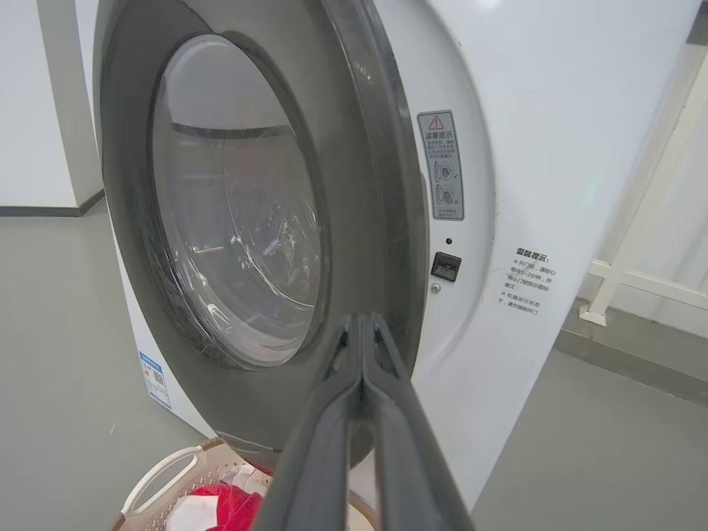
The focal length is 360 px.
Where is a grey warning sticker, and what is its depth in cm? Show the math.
Location: (436, 122)
Endpoints: (434, 111), (452, 219)
Span in pixels = sqrt((452 - 434)^2 + (219 - 111)^2) = 109 px
True span: about 8.4 cm
Depth = focal length * true span / span in pixels = 360 * 8.4 / 109 = 27.7 cm
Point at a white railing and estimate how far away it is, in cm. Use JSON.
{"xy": [616, 271], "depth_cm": 102.7}
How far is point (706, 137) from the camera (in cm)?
89.3
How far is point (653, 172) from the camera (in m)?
0.927
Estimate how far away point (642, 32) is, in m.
0.188
